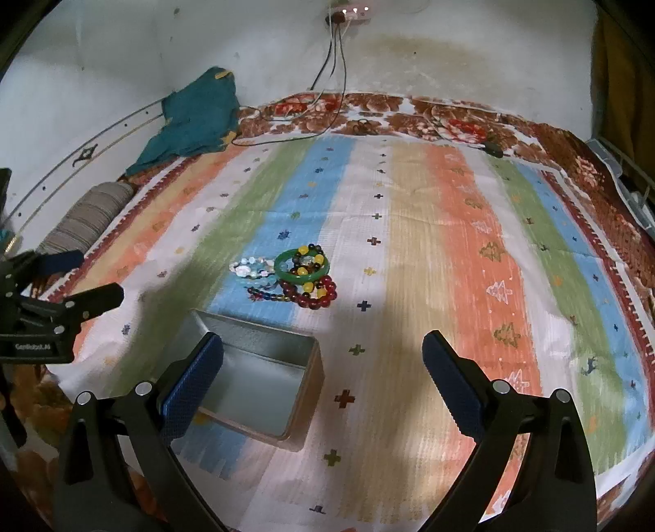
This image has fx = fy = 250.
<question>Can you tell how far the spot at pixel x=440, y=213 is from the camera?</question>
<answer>398 millimetres</answer>
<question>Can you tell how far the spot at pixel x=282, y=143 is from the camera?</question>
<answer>693 millimetres</answer>
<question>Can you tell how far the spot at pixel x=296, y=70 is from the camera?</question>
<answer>808 millimetres</answer>
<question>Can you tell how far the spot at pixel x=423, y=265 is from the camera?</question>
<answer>326 millimetres</answer>
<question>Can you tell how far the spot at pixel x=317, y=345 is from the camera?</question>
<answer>197 millimetres</answer>
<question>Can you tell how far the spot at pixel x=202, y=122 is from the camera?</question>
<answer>762 millimetres</answer>
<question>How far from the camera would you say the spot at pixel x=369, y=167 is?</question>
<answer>533 millimetres</answer>
